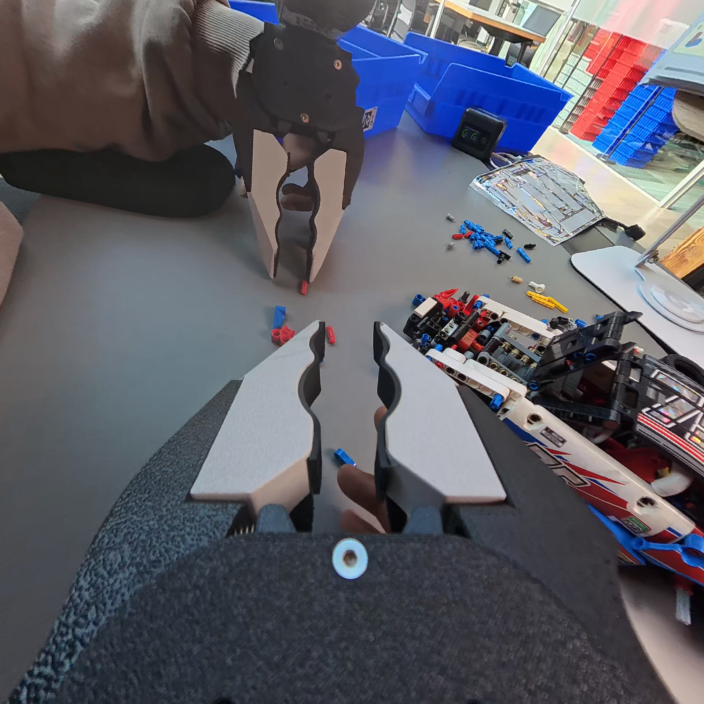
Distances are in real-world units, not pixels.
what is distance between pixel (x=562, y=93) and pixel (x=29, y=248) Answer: 836 millimeters
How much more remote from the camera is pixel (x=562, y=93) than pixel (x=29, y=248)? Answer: 345 millimeters
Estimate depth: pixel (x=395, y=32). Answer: 2780 millimeters
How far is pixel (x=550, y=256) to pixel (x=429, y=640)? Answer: 453 millimeters
